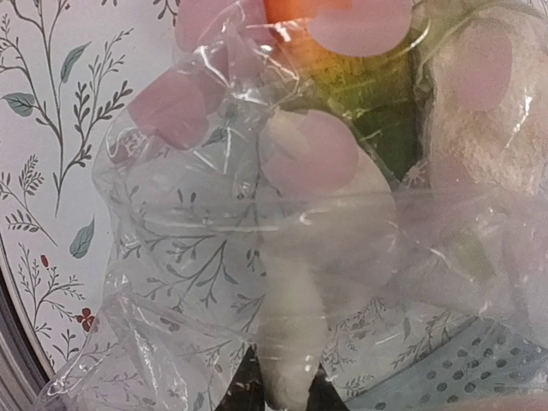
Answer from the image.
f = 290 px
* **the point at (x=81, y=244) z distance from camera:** 149 millimeters.
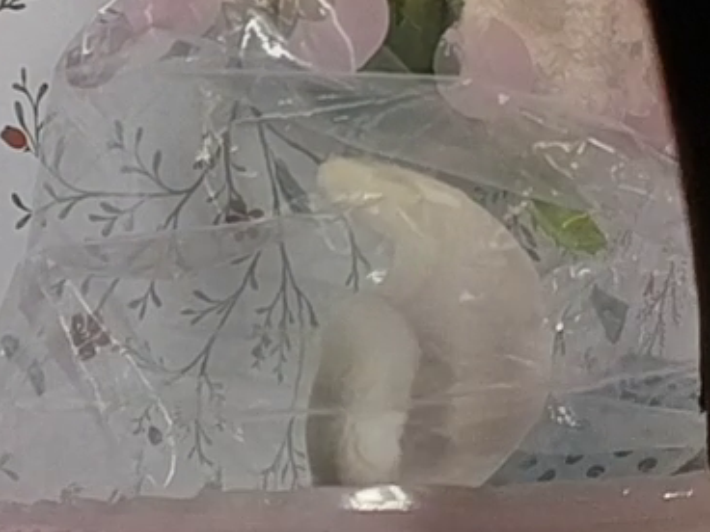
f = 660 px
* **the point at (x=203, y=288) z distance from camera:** 237 millimeters.
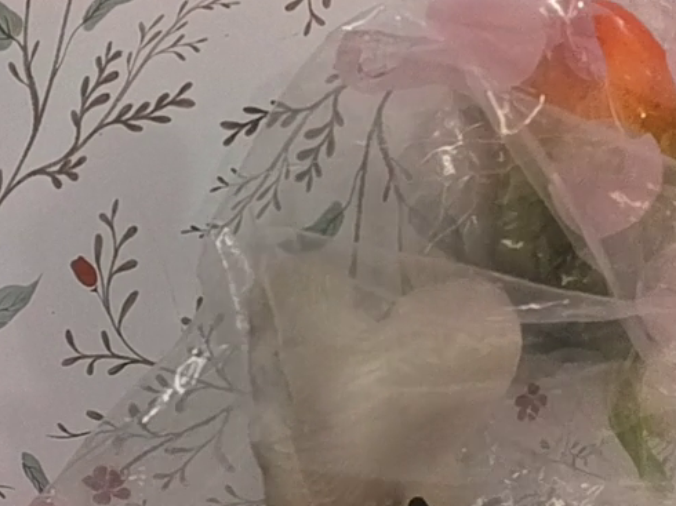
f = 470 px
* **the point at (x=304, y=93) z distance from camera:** 146 millimeters.
